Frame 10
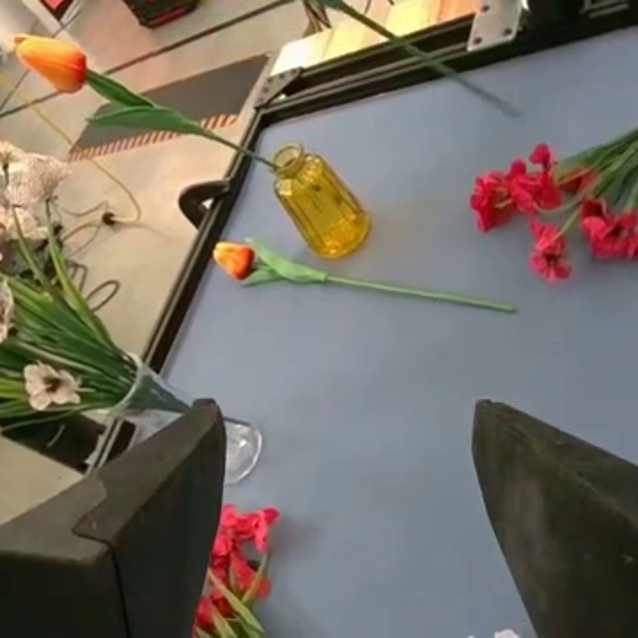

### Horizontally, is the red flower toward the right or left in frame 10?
Right

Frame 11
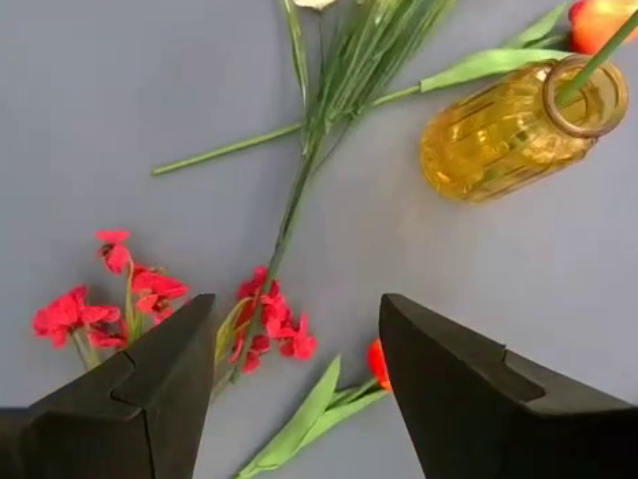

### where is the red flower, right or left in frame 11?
Left

